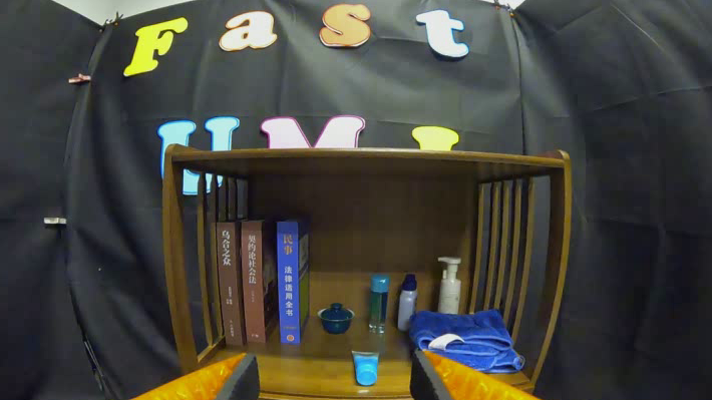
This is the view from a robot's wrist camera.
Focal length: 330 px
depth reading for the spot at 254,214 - 76.8 centimeters
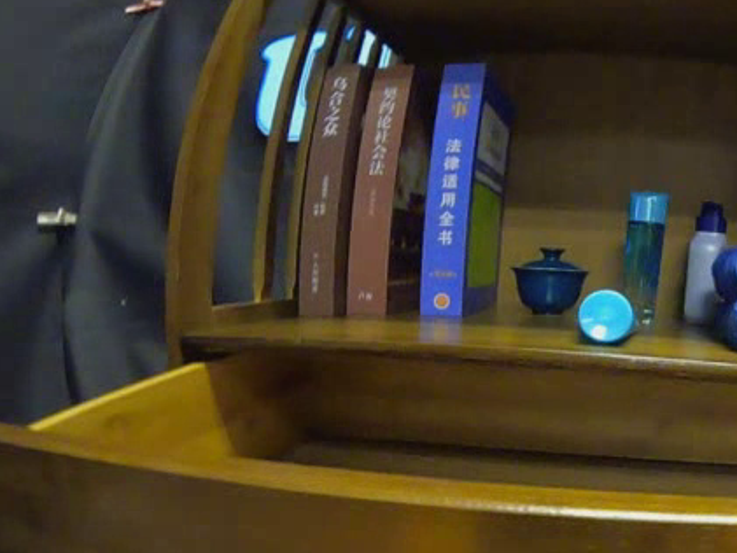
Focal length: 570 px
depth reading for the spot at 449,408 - 40.6 centimeters
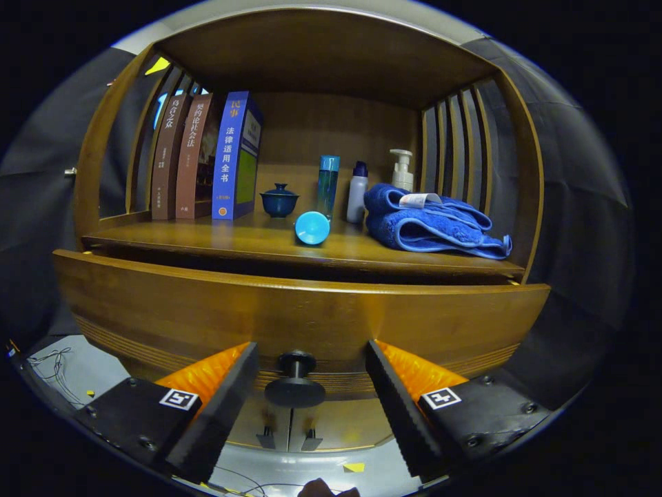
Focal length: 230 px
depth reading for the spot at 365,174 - 41.8 centimeters
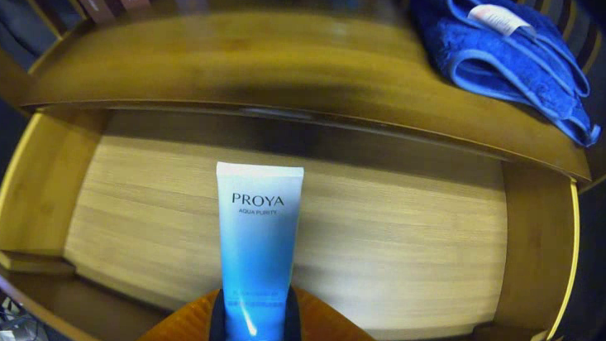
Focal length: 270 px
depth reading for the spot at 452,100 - 15.5 centimeters
